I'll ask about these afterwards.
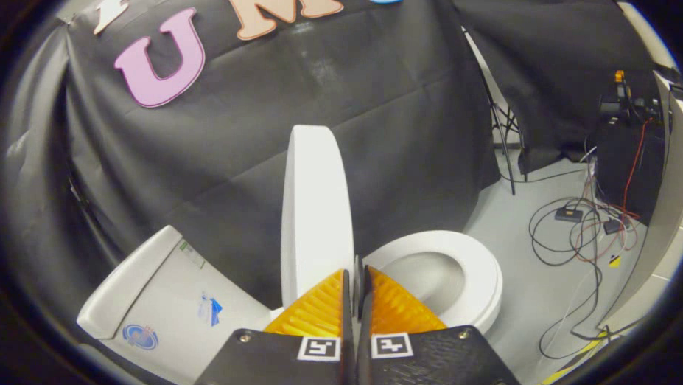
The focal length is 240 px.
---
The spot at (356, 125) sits 68.8 cm from the camera.
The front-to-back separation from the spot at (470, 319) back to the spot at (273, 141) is 37.1 cm.
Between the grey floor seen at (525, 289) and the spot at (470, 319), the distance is 44.5 cm.
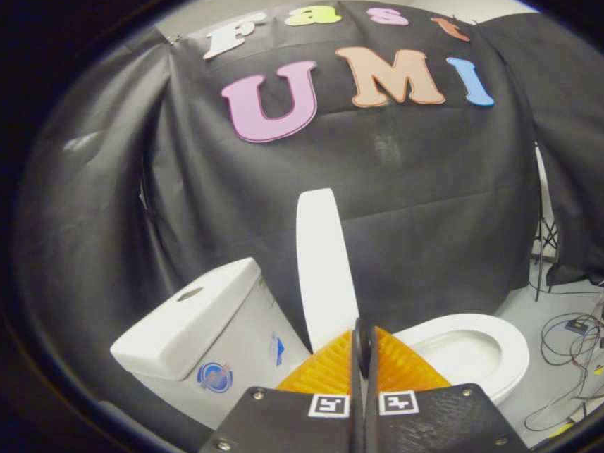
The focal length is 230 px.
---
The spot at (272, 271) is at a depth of 73.3 cm.
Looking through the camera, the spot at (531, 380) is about 27.5 cm away.
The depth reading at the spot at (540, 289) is 71.6 cm.
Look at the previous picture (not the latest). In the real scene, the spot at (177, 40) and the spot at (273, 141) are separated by 51.9 cm, point to point.
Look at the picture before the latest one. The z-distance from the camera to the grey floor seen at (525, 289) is 50.9 cm.
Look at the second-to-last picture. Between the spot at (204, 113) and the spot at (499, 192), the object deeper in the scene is the spot at (499, 192).
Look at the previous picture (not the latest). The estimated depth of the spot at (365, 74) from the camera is 65.5 cm.
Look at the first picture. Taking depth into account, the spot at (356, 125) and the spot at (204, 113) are 45.2 cm apart.
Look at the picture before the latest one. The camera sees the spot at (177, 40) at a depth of 46.1 cm.
